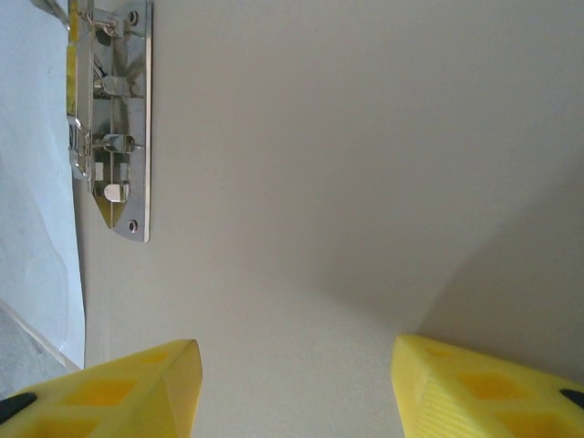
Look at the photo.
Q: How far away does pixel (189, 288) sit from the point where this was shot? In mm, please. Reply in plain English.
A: Pixel (189, 288) sits 145 mm from the camera.
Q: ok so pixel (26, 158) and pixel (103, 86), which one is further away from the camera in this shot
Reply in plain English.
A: Comparing how far pixel (26, 158) and pixel (103, 86) are from the camera, the farther is pixel (26, 158).
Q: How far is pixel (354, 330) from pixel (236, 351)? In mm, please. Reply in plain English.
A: The real-world distance between pixel (354, 330) and pixel (236, 351) is approximately 52 mm.
